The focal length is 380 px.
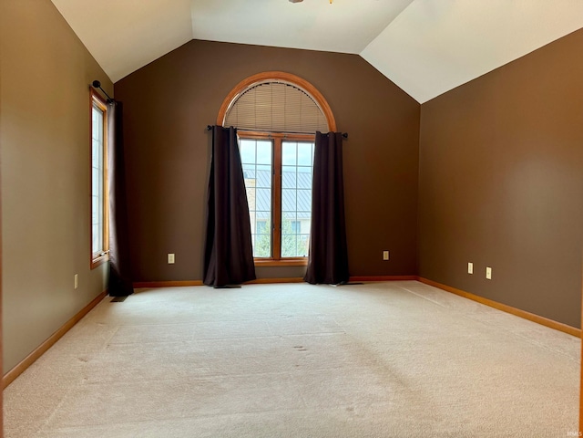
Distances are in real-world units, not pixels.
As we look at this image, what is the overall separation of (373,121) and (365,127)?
5.2 inches

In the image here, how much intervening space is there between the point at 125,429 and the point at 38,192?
5.22 feet

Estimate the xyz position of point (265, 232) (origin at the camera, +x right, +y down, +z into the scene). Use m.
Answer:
(-0.32, 0.16, 4.69)

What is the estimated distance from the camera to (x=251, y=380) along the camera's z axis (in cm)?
206

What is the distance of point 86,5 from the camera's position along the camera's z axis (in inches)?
109

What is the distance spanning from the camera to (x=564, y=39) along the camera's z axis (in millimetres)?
2959

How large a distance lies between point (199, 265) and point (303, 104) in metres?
2.32

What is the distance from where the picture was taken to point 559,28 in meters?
2.91

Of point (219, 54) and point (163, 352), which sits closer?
point (163, 352)

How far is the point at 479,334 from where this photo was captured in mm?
2840

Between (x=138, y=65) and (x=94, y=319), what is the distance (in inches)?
107

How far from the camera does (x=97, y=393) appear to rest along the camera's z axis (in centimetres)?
190

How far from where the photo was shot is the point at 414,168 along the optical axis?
493 cm

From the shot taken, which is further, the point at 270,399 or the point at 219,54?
the point at 219,54

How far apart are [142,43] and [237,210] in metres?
1.95

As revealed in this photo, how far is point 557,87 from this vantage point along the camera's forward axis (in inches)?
119

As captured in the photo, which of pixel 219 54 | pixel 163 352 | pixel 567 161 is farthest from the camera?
pixel 219 54

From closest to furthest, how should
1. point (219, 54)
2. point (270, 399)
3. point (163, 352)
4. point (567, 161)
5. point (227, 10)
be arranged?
point (270, 399) < point (163, 352) < point (567, 161) < point (227, 10) < point (219, 54)

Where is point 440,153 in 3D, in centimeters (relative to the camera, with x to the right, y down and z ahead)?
(177, -77, 450)

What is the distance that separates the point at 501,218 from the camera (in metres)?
3.59

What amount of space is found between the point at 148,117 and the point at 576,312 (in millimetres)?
4451

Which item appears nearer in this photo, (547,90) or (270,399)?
(270,399)

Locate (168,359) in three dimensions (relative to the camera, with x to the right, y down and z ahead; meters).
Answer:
(-0.76, 0.86, 2.34)
